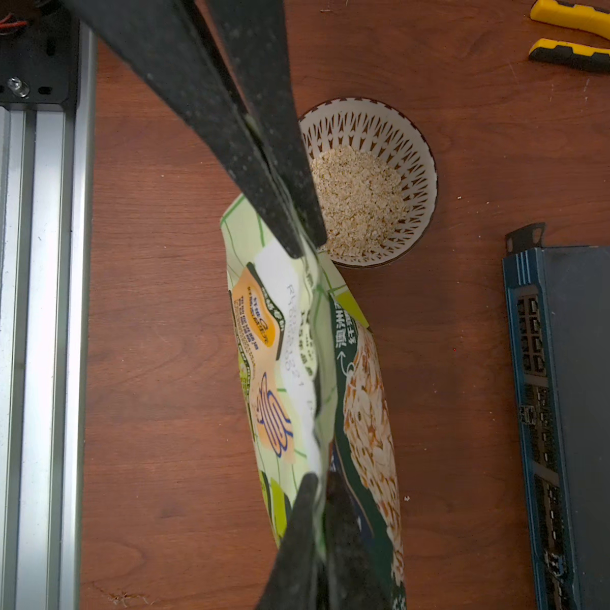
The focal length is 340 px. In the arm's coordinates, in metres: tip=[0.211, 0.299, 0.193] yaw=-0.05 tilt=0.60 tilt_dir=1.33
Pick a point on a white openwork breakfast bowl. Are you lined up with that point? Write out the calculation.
White openwork breakfast bowl: pixel (360, 123)
Spot straight below the gripper: (326, 495)
Offset right in the picture ~ 0.042 m
Offset up in the picture ~ 0.195 m
Picture right, in the arm's axes = (cos(yaw), sin(yaw)) = (cos(-0.05), sin(-0.05)) = (0.999, -0.050)
Picture up, in the arm's axes = (-sin(yaw), cos(yaw)) = (0.050, 0.999)
Move = offset right * picture right + offset up * picture up = 0.042 * (0.999, -0.050) + 0.195 * (0.050, 0.999) = (0.052, 0.193) m
New position = tip + move = (0.211, 0.299) + (0.052, 0.193) = (0.263, 0.492) m
Length of the move = sqrt(0.052**2 + 0.193**2) = 0.200 m
Lined up (within 0.02 m)? 0.200 >= 0.02, so no
